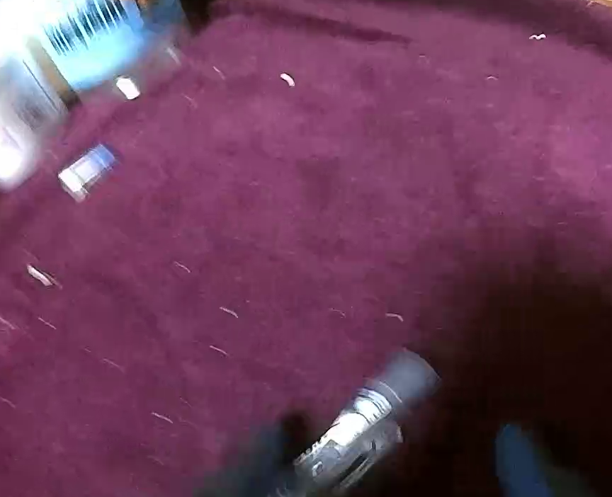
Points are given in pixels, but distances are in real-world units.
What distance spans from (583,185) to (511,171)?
0.033m

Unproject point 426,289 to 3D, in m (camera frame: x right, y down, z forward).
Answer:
(0.042, 0.014, 0.149)

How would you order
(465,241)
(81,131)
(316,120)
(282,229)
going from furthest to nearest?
(81,131) → (316,120) → (282,229) → (465,241)

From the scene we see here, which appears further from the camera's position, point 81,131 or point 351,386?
point 81,131

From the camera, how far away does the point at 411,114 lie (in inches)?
7.91

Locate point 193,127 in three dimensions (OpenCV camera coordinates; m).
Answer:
(-0.065, -0.069, 0.235)

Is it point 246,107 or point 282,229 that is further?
point 246,107

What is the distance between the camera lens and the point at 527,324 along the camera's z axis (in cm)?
13.2

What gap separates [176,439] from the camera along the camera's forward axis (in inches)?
5.55

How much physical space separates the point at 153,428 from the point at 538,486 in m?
0.131

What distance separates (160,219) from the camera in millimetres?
202

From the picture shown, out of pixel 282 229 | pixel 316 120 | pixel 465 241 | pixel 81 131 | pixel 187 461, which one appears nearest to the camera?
pixel 187 461

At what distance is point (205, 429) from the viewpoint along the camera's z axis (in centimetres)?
14.0

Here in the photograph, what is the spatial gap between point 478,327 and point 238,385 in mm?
86

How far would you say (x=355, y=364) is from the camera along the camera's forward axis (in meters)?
0.140

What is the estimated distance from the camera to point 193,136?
231 mm

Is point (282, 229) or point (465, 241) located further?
point (282, 229)

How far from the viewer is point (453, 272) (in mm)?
150

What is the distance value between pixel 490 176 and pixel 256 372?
122 millimetres

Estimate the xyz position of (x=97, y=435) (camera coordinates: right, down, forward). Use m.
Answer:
(-0.087, 0.069, 0.150)

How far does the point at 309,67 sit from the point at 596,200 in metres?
0.170

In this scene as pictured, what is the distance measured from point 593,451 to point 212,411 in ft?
0.425

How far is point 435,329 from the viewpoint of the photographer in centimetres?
14.0
